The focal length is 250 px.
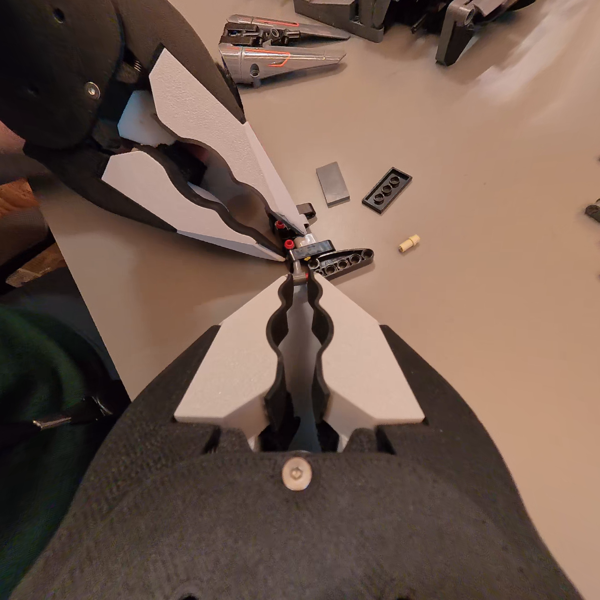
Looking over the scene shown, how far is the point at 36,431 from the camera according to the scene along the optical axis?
0.154 meters

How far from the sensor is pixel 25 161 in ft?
0.689

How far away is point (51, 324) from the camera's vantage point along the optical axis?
0.772 feet

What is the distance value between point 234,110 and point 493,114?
17.1cm

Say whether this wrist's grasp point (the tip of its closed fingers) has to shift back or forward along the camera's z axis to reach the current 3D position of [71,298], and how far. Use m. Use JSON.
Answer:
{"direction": "forward", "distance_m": 0.130}

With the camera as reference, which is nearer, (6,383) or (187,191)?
(187,191)

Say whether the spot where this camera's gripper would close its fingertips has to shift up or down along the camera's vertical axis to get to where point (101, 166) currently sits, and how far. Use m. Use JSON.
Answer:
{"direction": "up", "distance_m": 0.051}

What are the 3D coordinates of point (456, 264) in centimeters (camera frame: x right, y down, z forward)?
(9.1, -2.1, 14.7)

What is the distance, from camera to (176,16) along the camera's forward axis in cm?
10.4

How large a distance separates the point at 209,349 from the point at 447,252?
0.142m

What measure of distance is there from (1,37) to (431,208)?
214mm

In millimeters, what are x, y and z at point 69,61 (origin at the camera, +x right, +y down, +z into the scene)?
(-95, -98, 104)

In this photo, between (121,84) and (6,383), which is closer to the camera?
(121,84)

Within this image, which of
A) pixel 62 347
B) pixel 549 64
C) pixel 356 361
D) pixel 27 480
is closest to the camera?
pixel 356 361

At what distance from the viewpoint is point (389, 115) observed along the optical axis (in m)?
0.186

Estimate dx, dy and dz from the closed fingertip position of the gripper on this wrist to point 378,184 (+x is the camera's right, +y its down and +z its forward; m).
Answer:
(0.052, -0.062, 0.015)

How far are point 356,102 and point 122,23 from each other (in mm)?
154

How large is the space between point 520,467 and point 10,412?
284mm

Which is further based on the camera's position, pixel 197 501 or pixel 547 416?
pixel 547 416

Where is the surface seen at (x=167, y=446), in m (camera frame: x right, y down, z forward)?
(-0.030, 0.033, 0.057)

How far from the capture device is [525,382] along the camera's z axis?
12.4cm

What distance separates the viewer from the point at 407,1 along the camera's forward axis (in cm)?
19.6

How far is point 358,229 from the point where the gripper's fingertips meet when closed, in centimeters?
5.1

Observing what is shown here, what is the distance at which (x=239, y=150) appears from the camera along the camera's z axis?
5.01 inches

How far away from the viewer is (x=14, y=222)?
0.336 meters

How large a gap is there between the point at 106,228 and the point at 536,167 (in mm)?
314

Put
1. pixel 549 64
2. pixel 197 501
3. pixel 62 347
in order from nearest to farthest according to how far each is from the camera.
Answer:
pixel 197 501
pixel 549 64
pixel 62 347
